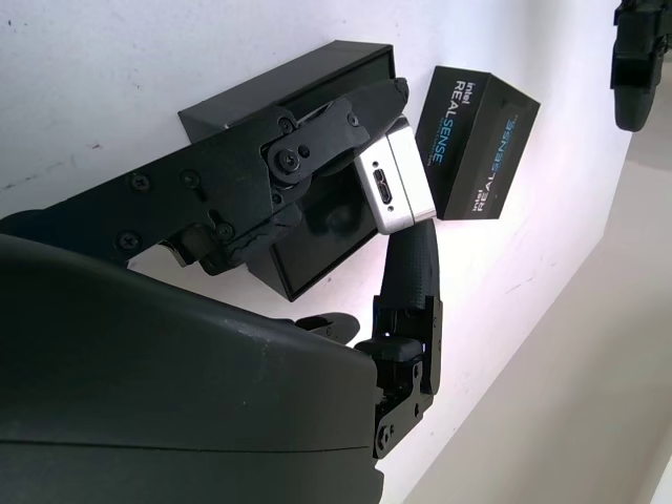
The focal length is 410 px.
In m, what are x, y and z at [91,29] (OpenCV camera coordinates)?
(-0.081, -0.072, 0.131)

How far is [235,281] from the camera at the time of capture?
204 millimetres

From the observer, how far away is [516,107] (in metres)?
0.276

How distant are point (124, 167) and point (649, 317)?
1.282 m

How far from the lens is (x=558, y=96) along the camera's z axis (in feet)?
1.380

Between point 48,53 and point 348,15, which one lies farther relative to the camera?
point 348,15

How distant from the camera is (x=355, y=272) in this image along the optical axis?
0.905ft

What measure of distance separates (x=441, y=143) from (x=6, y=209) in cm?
22.2

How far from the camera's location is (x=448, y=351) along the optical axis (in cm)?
49.3

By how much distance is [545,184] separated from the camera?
19.65 inches

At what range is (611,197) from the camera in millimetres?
789

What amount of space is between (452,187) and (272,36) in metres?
0.140

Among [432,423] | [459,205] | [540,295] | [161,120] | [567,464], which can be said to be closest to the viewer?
[161,120]

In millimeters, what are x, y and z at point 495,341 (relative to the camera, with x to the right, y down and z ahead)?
(226, 134, 621)

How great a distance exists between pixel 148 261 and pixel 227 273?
38 millimetres

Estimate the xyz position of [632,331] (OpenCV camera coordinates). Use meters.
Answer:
(0.745, 0.203, 1.058)

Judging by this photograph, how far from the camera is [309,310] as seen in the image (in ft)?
0.830

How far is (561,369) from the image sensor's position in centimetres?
104.2

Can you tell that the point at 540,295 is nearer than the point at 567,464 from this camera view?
Yes

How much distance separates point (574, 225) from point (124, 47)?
0.706 metres

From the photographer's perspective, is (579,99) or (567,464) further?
(567,464)

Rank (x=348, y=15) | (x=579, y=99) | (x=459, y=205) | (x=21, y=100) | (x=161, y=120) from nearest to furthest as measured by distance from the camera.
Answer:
1. (x=21, y=100)
2. (x=161, y=120)
3. (x=348, y=15)
4. (x=459, y=205)
5. (x=579, y=99)

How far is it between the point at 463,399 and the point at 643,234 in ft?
3.152
